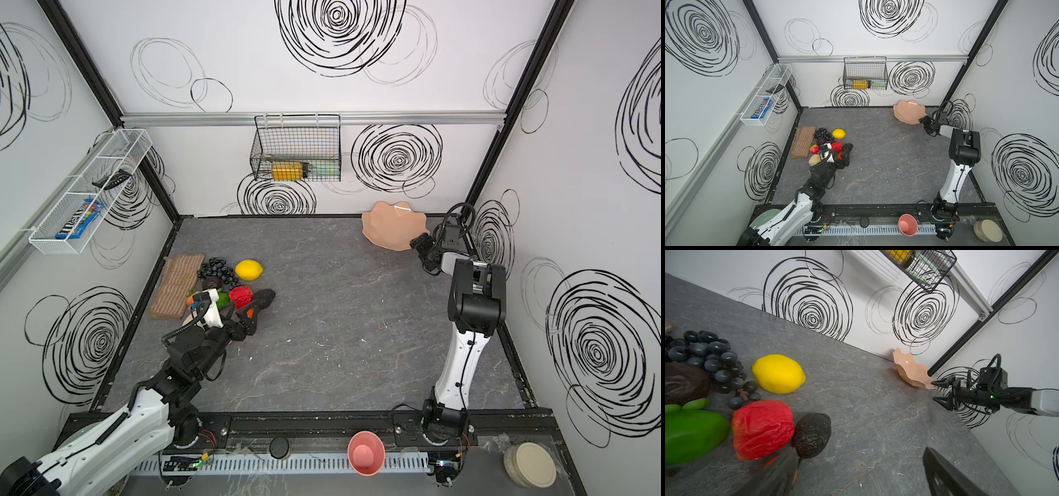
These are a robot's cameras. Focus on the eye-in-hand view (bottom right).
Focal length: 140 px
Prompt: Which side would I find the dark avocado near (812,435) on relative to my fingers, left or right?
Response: left

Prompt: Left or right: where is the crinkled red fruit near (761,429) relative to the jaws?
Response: left

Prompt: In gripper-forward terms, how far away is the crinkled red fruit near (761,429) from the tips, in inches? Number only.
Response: 2.4

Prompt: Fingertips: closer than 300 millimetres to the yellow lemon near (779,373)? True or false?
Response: True.

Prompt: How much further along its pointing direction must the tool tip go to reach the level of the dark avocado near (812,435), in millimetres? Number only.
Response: 79

